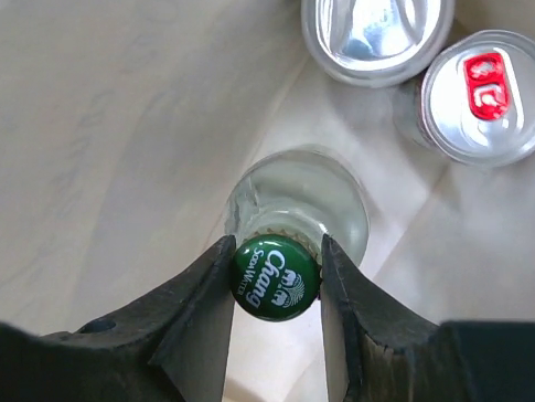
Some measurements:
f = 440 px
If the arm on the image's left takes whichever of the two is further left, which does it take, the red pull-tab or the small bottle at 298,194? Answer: the small bottle
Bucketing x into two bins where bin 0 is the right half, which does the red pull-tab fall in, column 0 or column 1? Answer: column 0
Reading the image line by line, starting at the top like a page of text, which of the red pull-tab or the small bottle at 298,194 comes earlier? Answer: the red pull-tab
